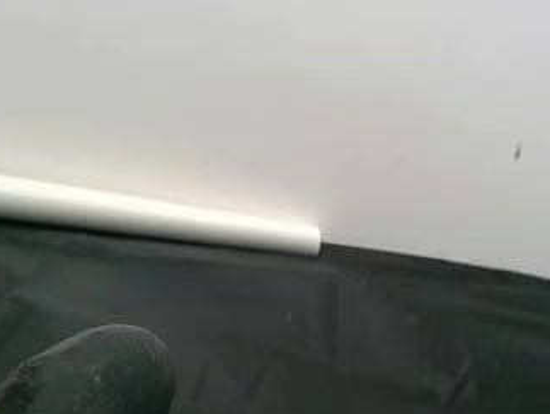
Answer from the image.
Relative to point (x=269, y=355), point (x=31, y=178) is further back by 14.8 centimeters.
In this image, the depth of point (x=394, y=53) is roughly 53.1 centimeters.
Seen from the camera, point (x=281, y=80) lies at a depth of 53.4 centimeters.
